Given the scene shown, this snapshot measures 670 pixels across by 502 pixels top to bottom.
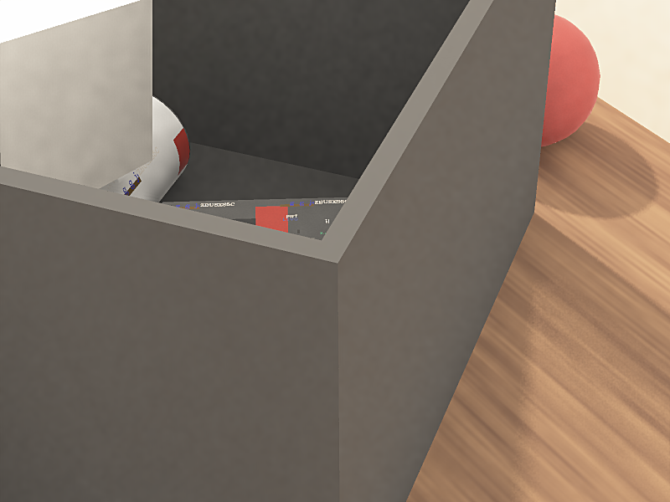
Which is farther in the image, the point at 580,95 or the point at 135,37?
the point at 580,95

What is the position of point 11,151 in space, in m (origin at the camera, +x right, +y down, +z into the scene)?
(-0.114, -0.035, 0.497)

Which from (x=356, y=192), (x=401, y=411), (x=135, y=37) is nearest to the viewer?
(x=356, y=192)

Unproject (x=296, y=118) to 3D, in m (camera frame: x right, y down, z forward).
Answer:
(-0.018, -0.063, 0.676)

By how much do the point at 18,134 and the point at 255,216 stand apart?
0.476ft

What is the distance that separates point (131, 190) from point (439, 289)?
0.174 m

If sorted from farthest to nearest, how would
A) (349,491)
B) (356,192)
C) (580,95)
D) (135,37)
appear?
1. (580,95)
2. (135,37)
3. (349,491)
4. (356,192)

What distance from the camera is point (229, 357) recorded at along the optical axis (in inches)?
16.18

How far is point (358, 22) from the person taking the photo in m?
0.631

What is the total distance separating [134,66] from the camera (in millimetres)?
577

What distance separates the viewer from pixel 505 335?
1.973ft

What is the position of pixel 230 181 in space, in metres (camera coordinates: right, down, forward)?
(-0.050, -0.033, 0.684)

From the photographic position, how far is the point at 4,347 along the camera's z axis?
447 mm

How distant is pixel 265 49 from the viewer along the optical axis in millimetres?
659

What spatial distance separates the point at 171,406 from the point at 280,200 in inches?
8.19

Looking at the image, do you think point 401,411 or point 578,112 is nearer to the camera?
point 401,411

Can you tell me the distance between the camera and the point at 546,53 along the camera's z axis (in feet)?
1.982

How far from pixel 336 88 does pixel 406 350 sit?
0.214 metres

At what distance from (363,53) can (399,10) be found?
30 mm

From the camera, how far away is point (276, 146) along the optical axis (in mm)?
692

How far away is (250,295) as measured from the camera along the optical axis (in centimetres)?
39.2

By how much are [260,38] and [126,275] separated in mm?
273

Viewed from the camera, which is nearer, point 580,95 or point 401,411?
point 401,411
